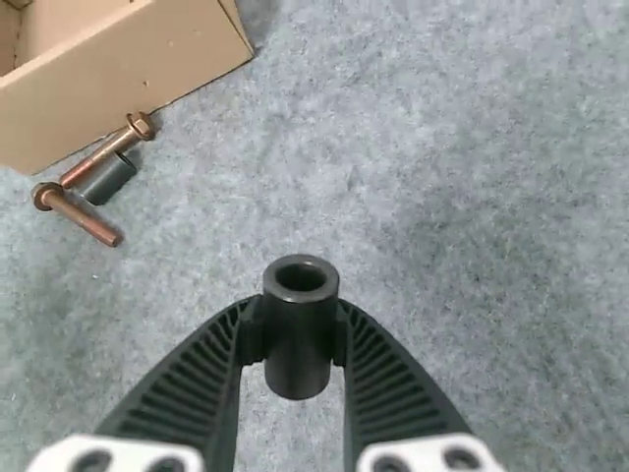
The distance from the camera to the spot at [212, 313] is twenty-four centimetres.
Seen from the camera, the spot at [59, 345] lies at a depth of twenty-six centimetres.
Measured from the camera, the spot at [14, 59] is thirty-five centimetres away.
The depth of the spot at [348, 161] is twenty-five centimetres.
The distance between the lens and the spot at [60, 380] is twenty-six centimetres.
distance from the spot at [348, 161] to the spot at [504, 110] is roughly nine centimetres
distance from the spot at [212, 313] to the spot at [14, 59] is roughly twenty-nine centimetres
